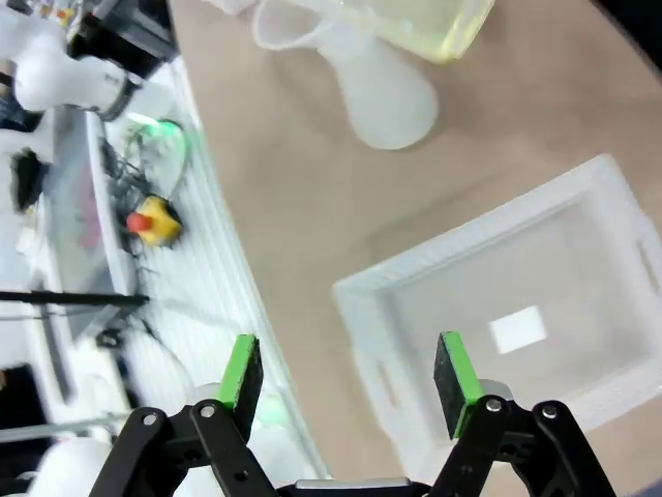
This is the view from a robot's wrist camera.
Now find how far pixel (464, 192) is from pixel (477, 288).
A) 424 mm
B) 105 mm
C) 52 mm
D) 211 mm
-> B
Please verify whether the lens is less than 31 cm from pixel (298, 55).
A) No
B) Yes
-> A
